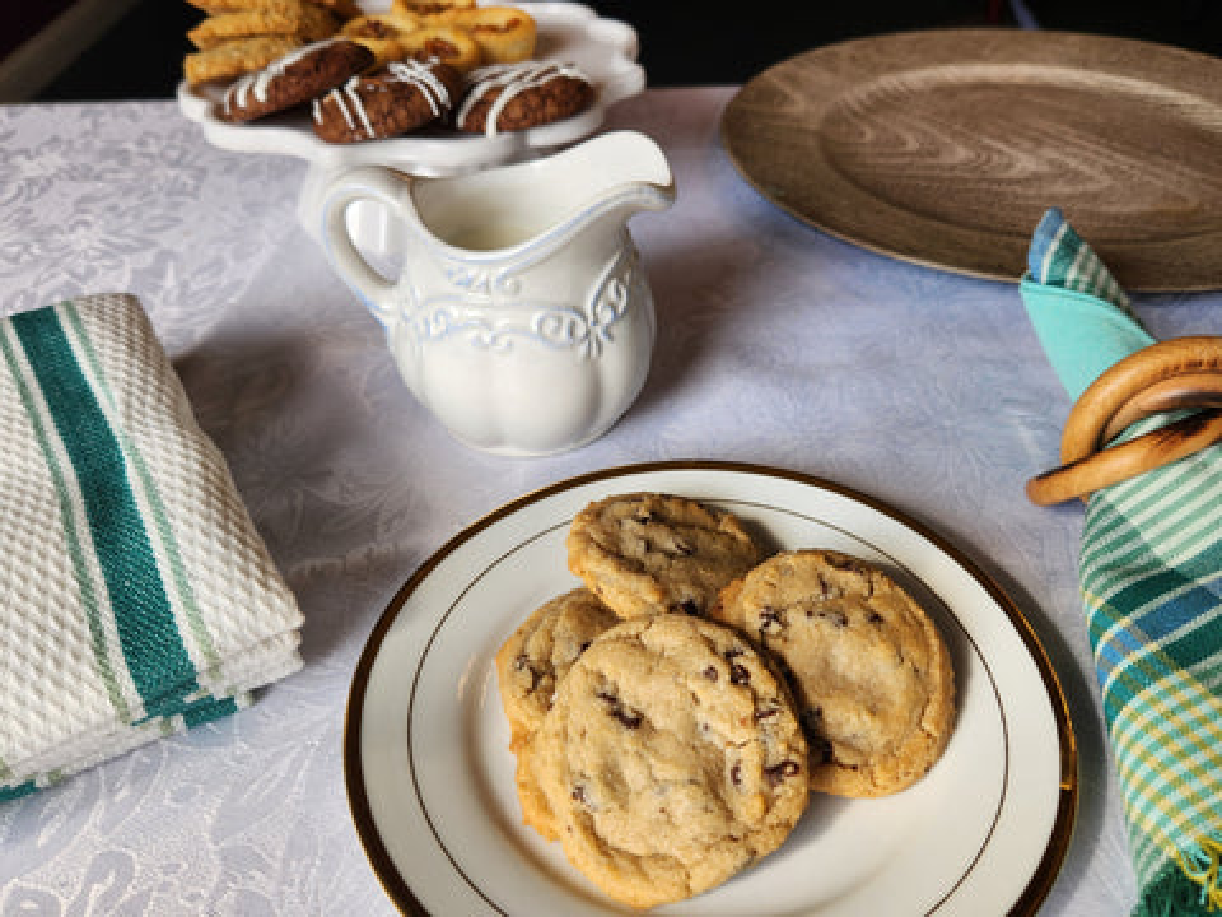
**distance from camera to the chocolate chip cookie seen at (x=670, y=760)?**
38.8 centimeters.

**From end to end, how long is the drizzled cookie seen at (x=294, y=80)?**
6.4 centimeters.

**the stack of cookie seen at (x=711, y=694) how wide**
12.5 centimeters.

**will need to grip the white ceramic pitcher seen at (x=515, y=289), how wide is it**
11.8 centimeters.

**camera to the white ceramic pitcher seen at (x=515, y=289) distance pls**
46.6 centimeters.

**check: width of the chocolate chip cookie seen at (x=670, y=760) < 18 centimeters?**
Yes.

